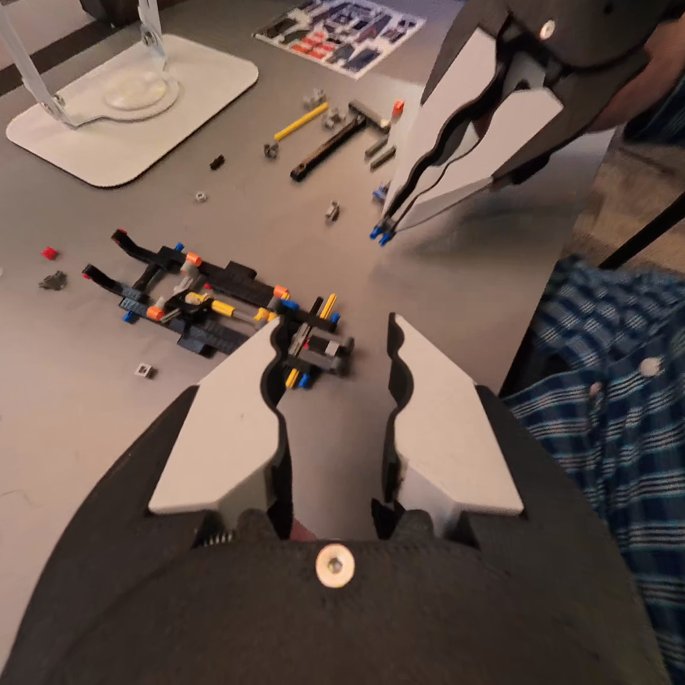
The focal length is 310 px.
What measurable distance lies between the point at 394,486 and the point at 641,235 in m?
0.740

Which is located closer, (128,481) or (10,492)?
(128,481)

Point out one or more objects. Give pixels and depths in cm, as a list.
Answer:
- chassis (224,301): 22.7 cm
- bench (448,292): 23.3 cm

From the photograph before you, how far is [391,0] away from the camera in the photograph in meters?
0.424

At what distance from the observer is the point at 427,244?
252mm

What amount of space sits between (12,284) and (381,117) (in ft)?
1.164

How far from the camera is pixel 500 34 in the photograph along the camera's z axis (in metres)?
0.169

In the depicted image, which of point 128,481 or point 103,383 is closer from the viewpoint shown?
point 128,481

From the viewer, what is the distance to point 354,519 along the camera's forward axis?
16.9cm

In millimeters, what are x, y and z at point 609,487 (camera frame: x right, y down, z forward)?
(144, 78, 168)

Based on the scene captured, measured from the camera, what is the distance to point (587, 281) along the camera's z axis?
0.861ft

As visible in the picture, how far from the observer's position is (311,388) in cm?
20.1

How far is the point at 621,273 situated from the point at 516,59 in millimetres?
190

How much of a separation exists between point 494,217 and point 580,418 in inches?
6.61

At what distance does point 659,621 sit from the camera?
0.126 meters

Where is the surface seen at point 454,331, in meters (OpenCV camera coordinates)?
(0.078, -0.007, 0.219)

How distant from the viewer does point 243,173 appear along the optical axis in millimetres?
286

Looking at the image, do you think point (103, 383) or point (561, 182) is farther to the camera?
point (561, 182)
